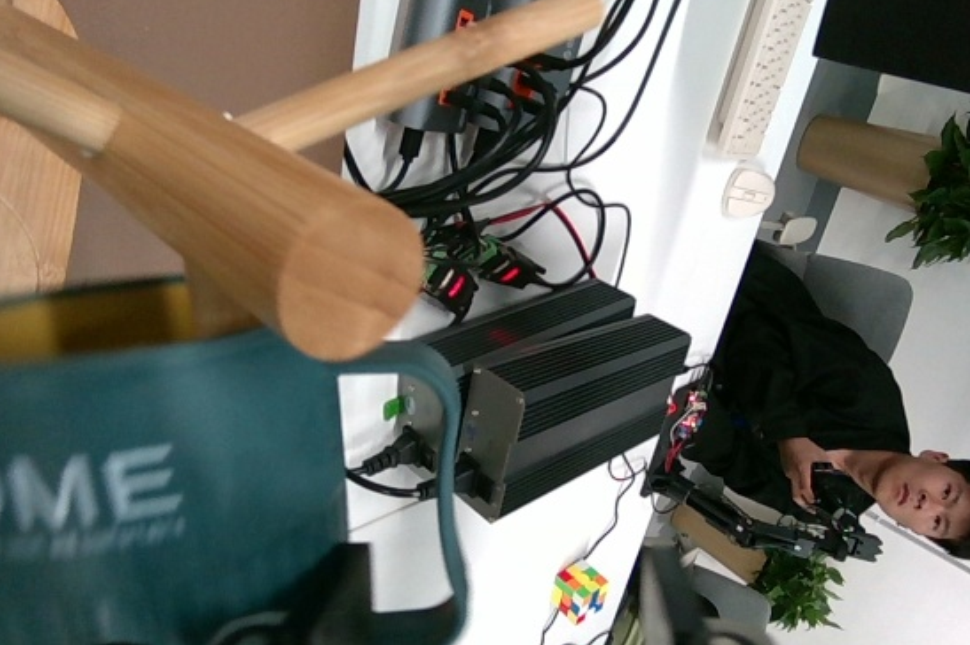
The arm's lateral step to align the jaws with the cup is 5 centimeters to the left.
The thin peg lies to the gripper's left.
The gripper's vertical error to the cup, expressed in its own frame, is 4 centimeters up.
